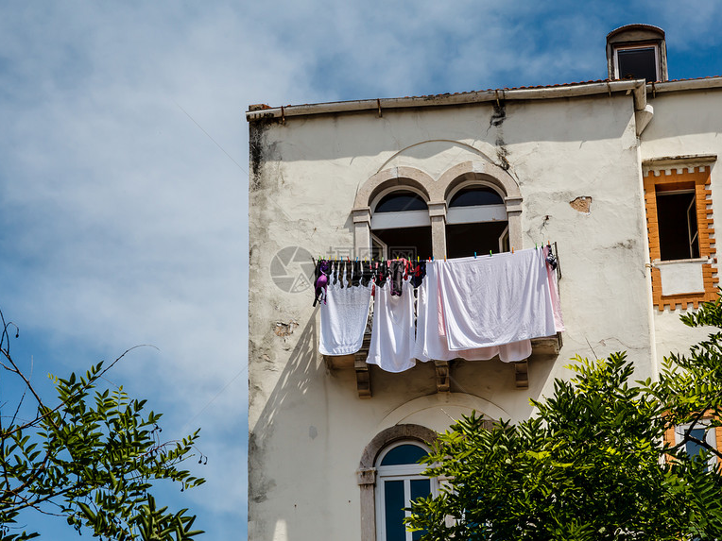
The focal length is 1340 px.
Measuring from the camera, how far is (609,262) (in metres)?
22.1

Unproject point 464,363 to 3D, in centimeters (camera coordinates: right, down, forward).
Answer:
(167, 149, 2165)

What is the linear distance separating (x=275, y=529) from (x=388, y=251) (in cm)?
522

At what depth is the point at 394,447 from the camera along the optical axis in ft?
70.6

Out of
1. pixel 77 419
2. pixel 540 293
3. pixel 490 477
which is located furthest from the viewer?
pixel 540 293

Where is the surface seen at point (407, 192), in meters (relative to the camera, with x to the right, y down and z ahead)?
(0.82, -1.37, 23.42)

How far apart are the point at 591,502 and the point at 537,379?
5049mm

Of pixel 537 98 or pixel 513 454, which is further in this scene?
pixel 537 98

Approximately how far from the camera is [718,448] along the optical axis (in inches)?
845

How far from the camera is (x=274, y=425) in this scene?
71.4 feet

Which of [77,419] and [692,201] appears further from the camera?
[692,201]

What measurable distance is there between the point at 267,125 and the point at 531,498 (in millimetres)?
9815

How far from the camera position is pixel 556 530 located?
1608 cm

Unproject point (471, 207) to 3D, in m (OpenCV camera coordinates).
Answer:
(1.89, -1.09, 23.09)

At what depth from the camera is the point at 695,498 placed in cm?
1583

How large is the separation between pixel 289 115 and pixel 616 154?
5.75 meters

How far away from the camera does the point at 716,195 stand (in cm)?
2302

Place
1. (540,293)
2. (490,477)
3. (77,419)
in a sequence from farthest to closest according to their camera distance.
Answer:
(540,293) > (490,477) > (77,419)

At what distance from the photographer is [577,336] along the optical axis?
21705 mm

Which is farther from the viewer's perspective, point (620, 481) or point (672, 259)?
point (672, 259)

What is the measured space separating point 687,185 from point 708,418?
5.08 metres

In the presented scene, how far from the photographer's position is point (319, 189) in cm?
2335

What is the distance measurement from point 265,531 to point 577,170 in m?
7.98
